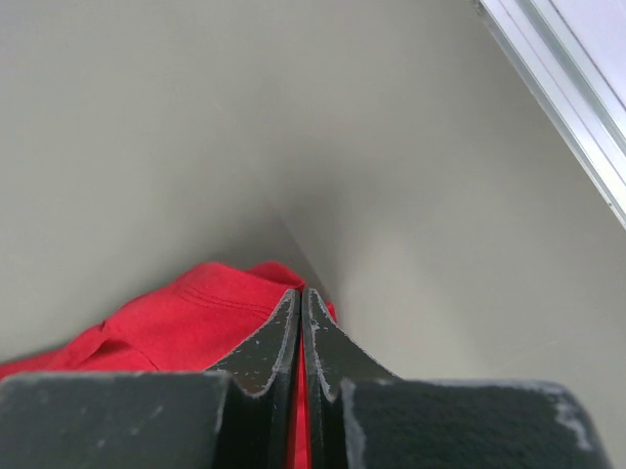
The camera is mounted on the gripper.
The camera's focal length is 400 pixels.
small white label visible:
NO
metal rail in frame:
YES
